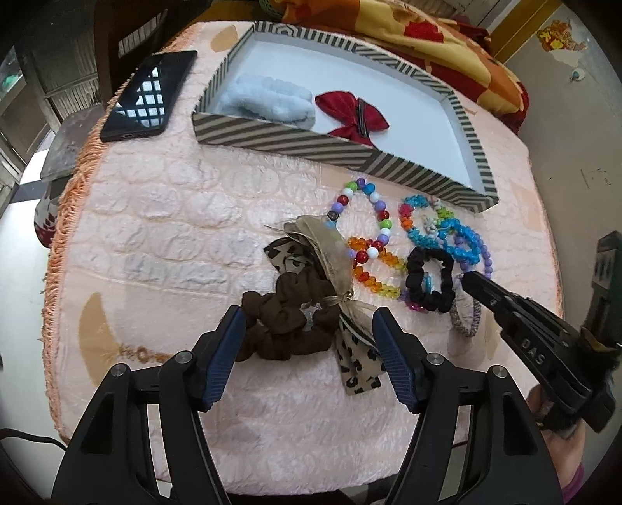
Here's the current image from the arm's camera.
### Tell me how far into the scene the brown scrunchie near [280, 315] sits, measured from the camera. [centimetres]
Around 13.7 centimetres.

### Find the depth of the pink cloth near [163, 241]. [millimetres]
Around 147 millimetres.

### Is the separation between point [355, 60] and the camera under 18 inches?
Yes.

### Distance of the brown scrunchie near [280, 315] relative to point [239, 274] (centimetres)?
roughly 4.2 centimetres

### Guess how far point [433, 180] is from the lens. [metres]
0.195 metres.

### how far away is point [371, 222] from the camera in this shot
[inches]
Estimated at 7.6 inches.

